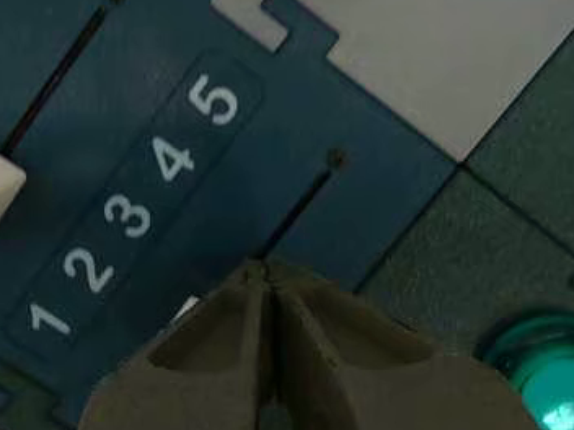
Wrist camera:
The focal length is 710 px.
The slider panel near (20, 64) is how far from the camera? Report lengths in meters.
about 0.133 m
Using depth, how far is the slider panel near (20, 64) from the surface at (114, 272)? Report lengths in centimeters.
about 4.7 cm
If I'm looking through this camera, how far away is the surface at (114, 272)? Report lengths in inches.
about 5.9 in
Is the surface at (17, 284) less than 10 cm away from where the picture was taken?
no
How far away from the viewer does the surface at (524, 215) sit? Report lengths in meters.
about 0.157 m
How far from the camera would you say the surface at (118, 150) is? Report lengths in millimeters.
about 141 mm
